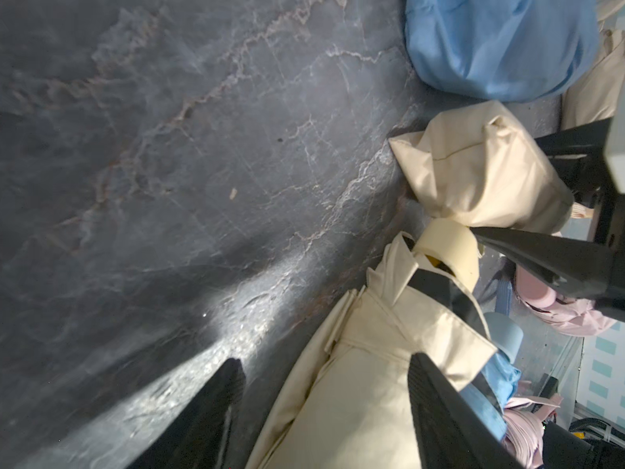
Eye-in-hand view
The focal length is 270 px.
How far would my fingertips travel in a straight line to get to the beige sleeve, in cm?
Distance is 11.8 centimeters.
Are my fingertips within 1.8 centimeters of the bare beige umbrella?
No.
